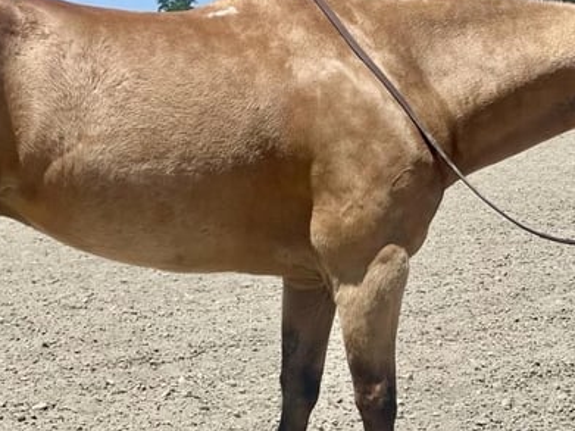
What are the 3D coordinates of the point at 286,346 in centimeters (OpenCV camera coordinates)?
(-1, 60, 452)

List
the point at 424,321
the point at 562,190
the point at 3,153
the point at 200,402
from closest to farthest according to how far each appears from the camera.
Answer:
1. the point at 3,153
2. the point at 200,402
3. the point at 424,321
4. the point at 562,190

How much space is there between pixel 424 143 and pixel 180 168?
100cm

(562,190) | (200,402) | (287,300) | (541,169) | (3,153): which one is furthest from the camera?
(541,169)

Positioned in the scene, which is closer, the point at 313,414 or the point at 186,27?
the point at 186,27

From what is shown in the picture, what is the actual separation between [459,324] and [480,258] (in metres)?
2.01

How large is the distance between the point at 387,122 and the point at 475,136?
0.51m

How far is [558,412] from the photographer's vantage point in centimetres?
553

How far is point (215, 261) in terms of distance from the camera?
4139mm

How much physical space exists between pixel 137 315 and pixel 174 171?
12.4 ft

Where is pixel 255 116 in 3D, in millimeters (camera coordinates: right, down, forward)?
(-129, -391, 3970)

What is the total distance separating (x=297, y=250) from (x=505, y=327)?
3222mm

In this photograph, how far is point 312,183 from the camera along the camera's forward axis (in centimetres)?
405

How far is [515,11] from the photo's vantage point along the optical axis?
4463 mm

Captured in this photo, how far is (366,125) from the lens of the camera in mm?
4011

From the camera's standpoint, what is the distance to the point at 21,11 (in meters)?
3.89

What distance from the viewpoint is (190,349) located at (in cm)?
674

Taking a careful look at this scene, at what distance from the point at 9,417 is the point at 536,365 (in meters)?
3.17

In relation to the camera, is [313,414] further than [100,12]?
Yes

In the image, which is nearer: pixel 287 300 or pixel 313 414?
pixel 287 300

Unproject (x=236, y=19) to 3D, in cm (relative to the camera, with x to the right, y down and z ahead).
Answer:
(-22, -83, 423)

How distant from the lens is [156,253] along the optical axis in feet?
13.3

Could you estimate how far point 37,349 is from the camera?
671cm
